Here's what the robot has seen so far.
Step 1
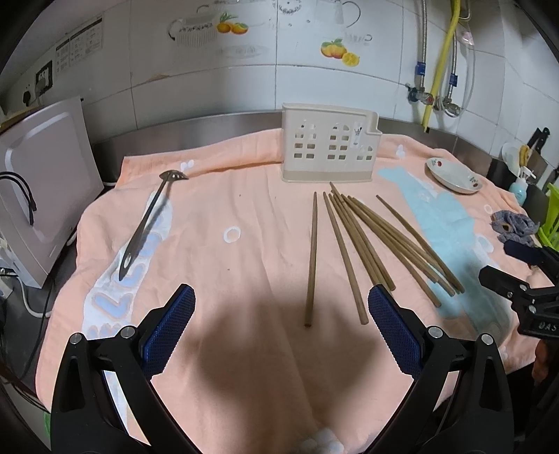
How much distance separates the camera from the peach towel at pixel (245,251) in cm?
25.9 centimeters.
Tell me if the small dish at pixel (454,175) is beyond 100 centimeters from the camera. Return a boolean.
False
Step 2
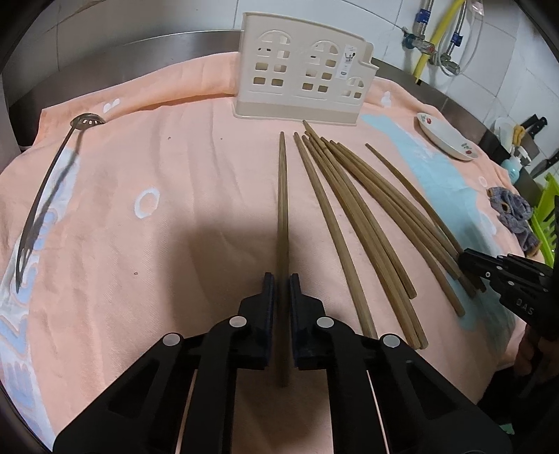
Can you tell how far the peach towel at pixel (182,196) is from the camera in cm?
15.2 centimeters.
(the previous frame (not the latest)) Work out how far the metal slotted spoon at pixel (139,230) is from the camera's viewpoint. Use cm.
26.6 centimeters.
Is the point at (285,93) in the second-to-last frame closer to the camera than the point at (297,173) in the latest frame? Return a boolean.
False
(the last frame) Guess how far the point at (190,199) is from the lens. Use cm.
15.2 centimeters.
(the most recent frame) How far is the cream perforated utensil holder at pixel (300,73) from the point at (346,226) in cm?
19.2 centimeters.
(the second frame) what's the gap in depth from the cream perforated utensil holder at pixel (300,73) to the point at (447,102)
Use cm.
22.4 centimeters.
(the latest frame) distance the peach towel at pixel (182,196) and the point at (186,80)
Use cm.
21.3 centimeters.
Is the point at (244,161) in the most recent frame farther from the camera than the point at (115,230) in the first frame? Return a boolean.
False
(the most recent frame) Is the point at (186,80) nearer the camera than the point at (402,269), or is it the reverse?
The point at (402,269).
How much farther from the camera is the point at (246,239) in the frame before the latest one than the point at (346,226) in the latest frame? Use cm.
11.1 centimeters.
